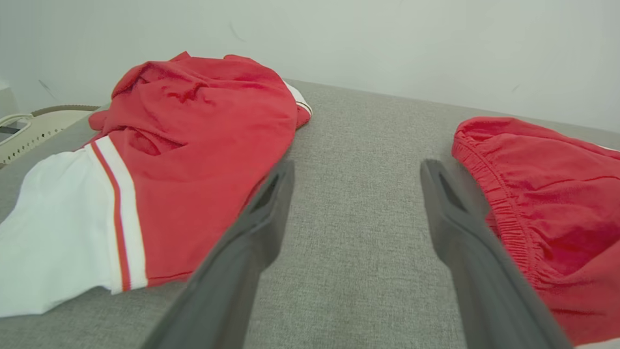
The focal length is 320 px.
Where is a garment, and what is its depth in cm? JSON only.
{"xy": [132, 201], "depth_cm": 18.9}
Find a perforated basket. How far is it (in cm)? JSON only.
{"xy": [48, 120], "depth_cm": 68.1}
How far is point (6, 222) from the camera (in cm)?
20.5
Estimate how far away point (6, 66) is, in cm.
67.7
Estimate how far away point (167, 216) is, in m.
0.18
